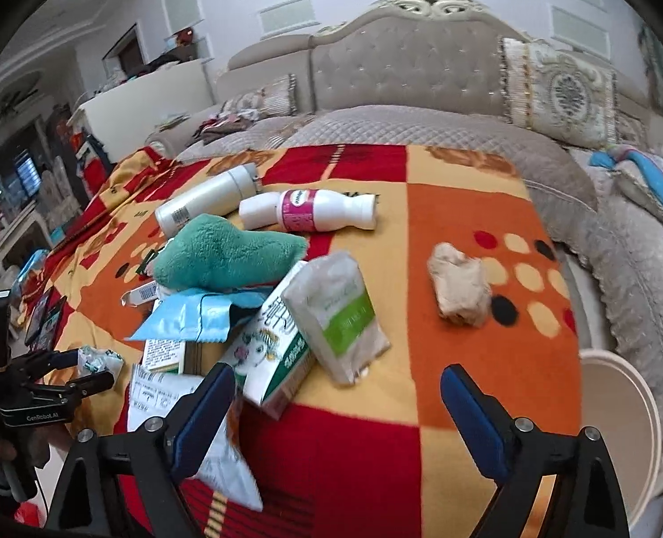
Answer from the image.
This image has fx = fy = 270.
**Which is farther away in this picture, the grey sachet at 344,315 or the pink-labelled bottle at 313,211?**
The pink-labelled bottle

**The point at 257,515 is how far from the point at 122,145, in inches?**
78.4 in

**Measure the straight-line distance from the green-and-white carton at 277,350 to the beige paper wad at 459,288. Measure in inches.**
5.3 in

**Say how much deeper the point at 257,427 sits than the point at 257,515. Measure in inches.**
1.9 in

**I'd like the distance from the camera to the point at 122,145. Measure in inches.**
49.7 in

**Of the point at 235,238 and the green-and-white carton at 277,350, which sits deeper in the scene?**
The point at 235,238

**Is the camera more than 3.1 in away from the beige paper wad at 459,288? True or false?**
True

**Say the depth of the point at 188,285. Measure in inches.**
7.2 in

